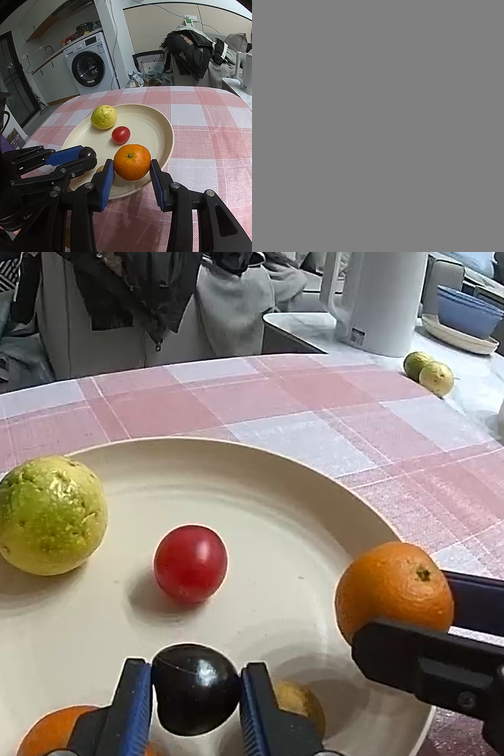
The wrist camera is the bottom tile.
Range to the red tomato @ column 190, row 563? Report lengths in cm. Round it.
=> 17cm.
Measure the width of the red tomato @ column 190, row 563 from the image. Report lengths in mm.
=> 31mm.
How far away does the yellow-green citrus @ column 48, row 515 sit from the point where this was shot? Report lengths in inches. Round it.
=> 6in.
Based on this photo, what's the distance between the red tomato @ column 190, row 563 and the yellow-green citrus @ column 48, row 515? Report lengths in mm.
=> 56mm.
